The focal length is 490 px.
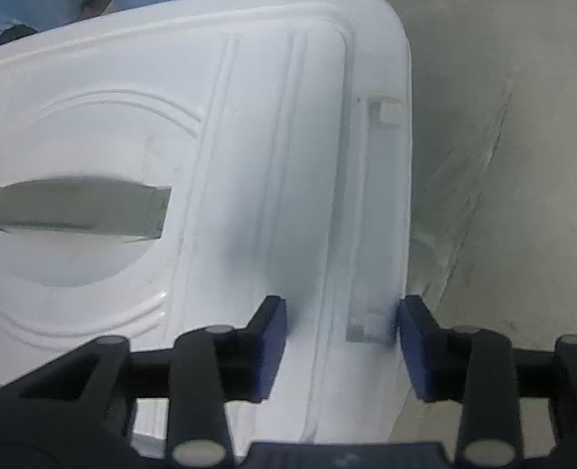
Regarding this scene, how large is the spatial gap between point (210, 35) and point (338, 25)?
0.213ft

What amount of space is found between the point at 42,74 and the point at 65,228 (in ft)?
0.369

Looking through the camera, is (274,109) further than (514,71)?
No

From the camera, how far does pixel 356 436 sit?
133 millimetres

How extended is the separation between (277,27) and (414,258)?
19.4cm

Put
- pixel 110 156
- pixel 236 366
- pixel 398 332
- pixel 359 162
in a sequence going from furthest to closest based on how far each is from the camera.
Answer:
pixel 110 156
pixel 359 162
pixel 398 332
pixel 236 366

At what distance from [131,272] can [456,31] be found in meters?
0.340

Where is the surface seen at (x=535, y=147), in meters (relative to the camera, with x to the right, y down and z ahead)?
(0.183, -0.063, 0.333)

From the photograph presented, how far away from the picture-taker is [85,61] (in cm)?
25.1

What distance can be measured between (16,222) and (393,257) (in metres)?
0.192

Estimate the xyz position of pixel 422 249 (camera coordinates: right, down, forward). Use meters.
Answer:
(0.093, 0.011, 0.339)

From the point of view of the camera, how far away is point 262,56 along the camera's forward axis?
0.677 ft

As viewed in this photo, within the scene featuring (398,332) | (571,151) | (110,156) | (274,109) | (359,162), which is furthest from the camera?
(571,151)

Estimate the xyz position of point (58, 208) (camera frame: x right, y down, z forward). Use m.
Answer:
(-0.111, -0.010, 0.221)

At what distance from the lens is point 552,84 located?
0.343 meters

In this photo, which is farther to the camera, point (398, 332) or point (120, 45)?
point (120, 45)

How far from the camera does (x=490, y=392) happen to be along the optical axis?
71 millimetres

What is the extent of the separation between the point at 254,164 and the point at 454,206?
20.0 centimetres

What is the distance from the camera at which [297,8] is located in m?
0.206

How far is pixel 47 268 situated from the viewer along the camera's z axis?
0.216 metres

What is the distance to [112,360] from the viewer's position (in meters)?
0.085

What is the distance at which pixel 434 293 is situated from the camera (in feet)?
1.071

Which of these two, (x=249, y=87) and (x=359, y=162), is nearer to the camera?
(x=359, y=162)
